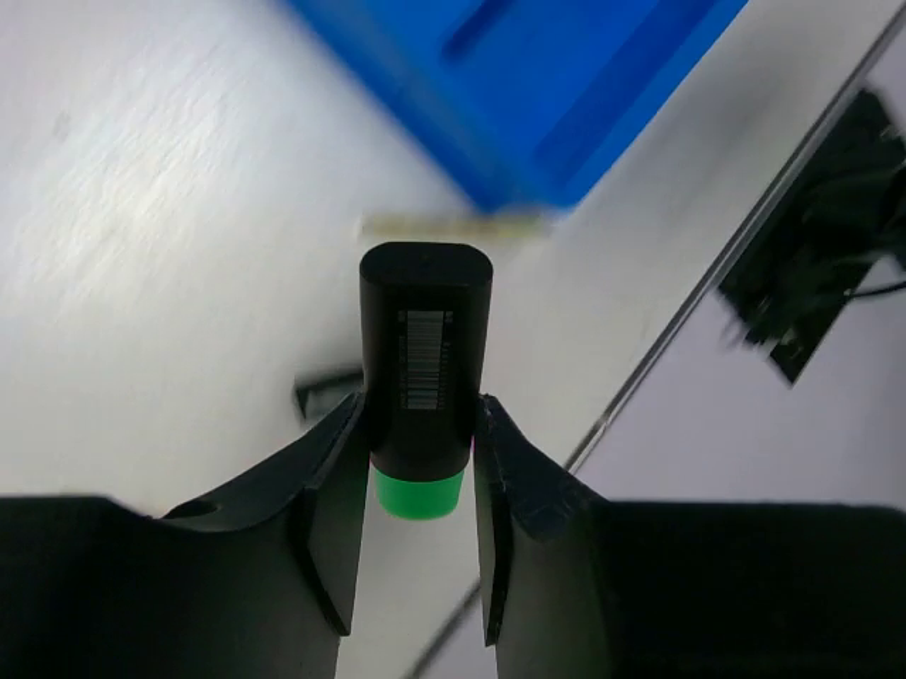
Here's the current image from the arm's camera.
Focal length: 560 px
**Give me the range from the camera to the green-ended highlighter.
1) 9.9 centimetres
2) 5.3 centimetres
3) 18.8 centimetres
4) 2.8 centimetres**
1)

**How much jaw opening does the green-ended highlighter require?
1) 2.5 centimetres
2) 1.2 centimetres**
1)

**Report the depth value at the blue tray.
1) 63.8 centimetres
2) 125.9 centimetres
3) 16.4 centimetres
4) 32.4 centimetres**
4)

